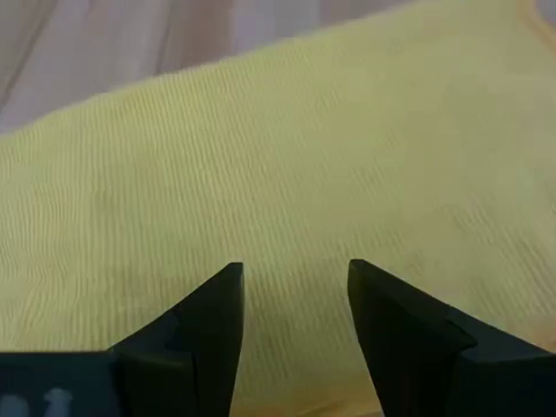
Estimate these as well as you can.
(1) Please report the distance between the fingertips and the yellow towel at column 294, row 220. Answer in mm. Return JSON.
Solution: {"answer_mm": 25}
